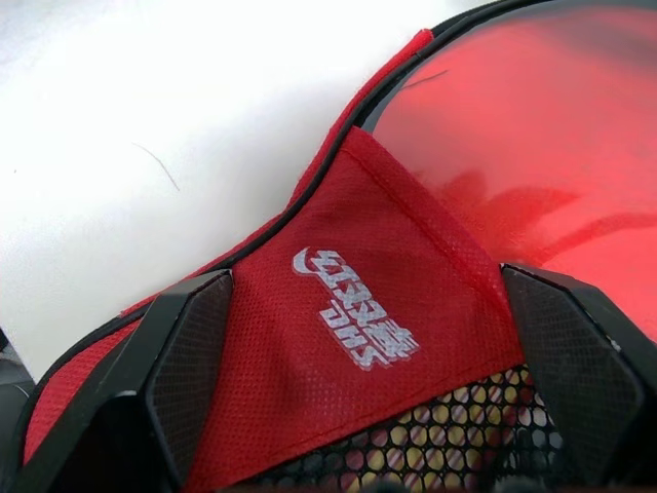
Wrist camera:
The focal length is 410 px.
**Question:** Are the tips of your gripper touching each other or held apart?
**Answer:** Held apart

**Question:** need distance the spot at x=300, y=343 to the red logo panel at pixel x=358, y=309
**Answer:** 1.6 cm

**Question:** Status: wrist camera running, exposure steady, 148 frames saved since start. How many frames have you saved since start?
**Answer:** 148 frames

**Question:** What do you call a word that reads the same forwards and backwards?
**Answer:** A palindrome

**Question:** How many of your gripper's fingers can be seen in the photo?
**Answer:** Two of my gripper's fingers can be seen.

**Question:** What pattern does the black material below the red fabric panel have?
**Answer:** Mesh with small holes

